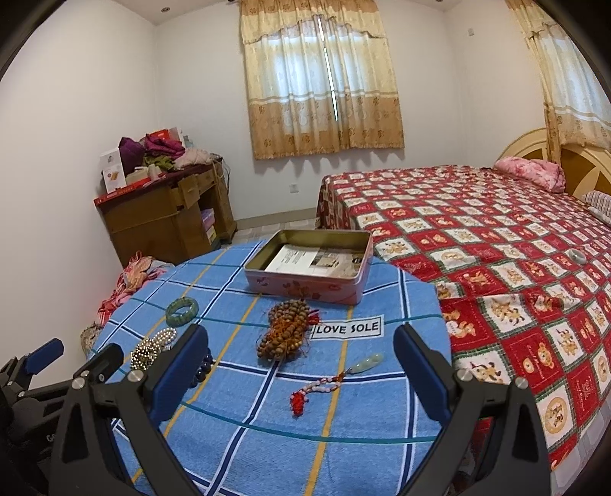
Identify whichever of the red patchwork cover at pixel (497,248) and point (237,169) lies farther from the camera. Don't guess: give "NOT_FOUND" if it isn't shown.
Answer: point (237,169)
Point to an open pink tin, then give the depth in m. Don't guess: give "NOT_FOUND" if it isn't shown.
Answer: (313,267), 0.436 m
